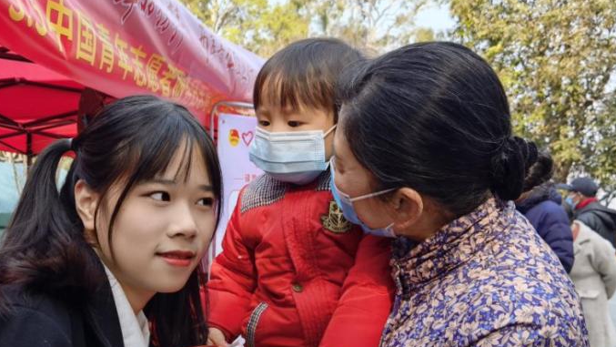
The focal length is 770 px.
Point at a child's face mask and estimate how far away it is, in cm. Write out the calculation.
Position in the image: (290, 154)
Endpoints: (249, 150), (327, 158)
Span in pixels = sqrt((327 - 249)^2 + (158 - 150)^2) = 78 px
True span: about 13.5 cm
Depth = focal length * true span / span in pixels = 770 * 13.5 / 78 = 133.3 cm
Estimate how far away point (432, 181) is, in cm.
96.0
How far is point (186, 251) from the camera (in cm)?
103.0
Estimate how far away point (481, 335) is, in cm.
90.0
